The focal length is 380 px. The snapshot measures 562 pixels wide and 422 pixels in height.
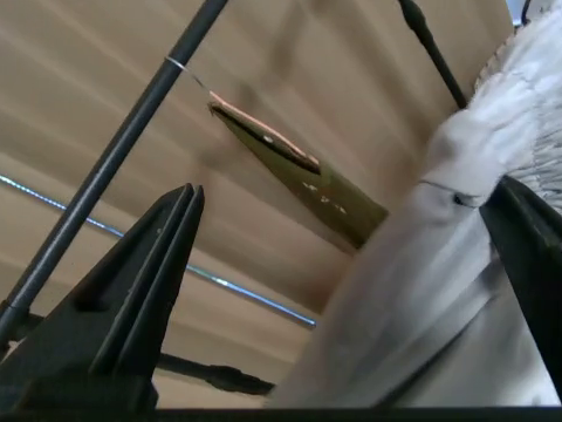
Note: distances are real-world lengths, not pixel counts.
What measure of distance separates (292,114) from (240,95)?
128 millimetres

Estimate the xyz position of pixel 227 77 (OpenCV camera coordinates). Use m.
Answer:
(-0.095, -0.242, 0.705)

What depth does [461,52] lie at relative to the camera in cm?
111.1

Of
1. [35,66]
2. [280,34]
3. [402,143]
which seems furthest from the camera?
[402,143]

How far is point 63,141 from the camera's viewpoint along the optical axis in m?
0.574

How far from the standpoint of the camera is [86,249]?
620 mm

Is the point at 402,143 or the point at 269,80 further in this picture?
the point at 402,143

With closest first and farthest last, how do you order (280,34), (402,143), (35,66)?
(35,66) → (280,34) → (402,143)

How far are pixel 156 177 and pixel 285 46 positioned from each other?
366 mm

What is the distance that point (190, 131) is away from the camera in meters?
0.684

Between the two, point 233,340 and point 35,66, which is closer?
point 35,66

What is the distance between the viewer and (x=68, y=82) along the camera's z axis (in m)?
0.562

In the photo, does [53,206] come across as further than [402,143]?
No

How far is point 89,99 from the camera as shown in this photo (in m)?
0.581

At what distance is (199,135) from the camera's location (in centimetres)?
69.9

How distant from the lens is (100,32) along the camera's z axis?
57.1 cm

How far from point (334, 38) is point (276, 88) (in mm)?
199

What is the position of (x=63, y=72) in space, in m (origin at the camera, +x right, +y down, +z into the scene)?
(-0.302, -0.194, 0.557)

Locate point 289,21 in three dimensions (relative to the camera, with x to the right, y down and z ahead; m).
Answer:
(0.019, -0.380, 0.764)

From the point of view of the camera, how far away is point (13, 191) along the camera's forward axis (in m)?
0.551

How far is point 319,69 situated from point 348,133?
17.1 cm

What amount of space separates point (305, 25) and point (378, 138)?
352 millimetres

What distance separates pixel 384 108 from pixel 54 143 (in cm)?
74.9
